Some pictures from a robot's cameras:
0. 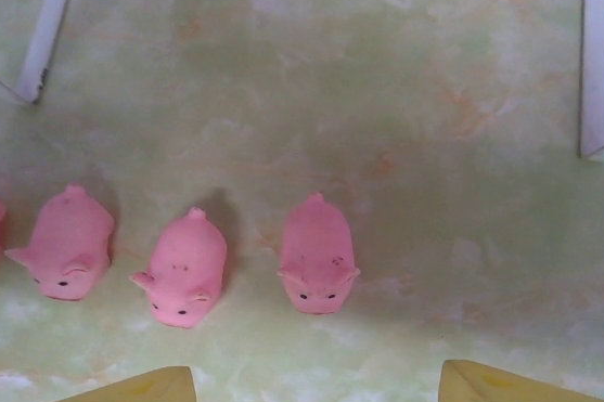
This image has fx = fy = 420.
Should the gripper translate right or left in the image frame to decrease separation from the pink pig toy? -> left
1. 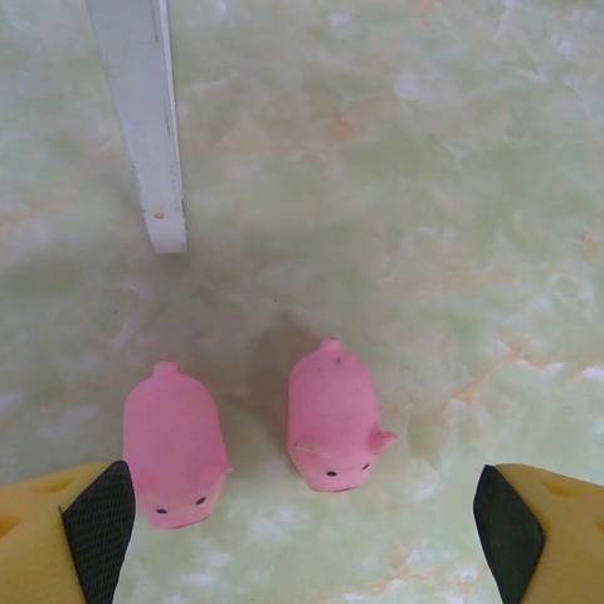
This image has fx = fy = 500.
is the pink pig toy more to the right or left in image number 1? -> left
